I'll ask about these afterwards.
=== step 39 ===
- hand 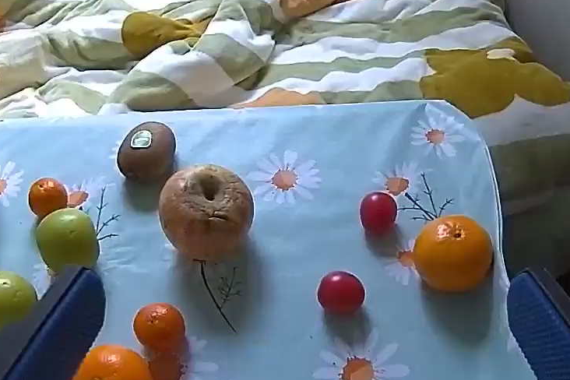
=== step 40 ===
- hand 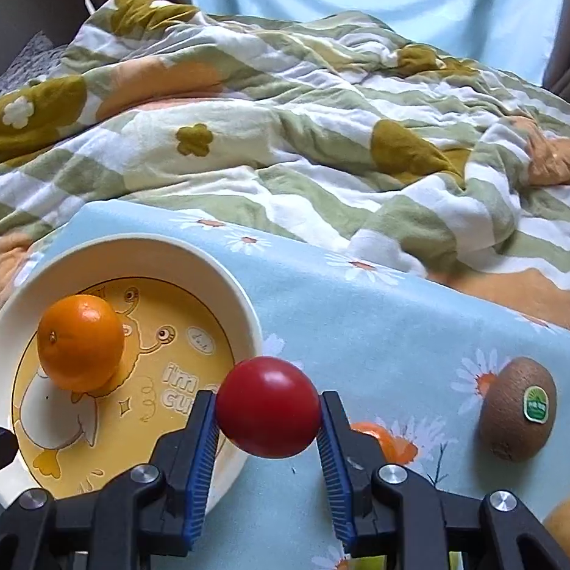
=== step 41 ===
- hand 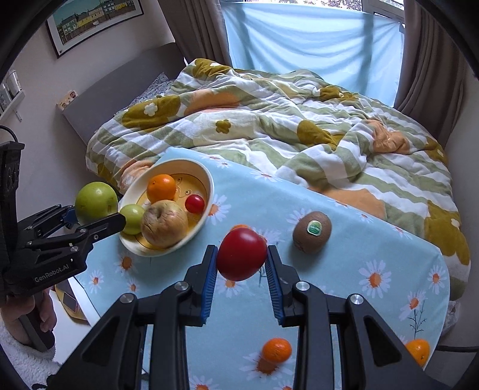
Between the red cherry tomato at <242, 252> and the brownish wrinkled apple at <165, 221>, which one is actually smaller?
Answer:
The red cherry tomato.
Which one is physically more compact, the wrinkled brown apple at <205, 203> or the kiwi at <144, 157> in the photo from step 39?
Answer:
The kiwi.
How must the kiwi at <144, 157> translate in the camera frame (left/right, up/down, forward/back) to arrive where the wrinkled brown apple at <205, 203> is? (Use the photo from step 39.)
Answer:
Right by 6.8 centimeters / down by 2.9 centimeters / back by 6.6 centimeters.
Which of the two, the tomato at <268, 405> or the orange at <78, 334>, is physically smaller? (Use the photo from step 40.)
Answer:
The tomato.
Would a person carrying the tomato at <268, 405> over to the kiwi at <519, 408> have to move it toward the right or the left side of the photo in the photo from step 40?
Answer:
Right.
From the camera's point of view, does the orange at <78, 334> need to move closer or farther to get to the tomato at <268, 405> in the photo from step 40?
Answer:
Closer.
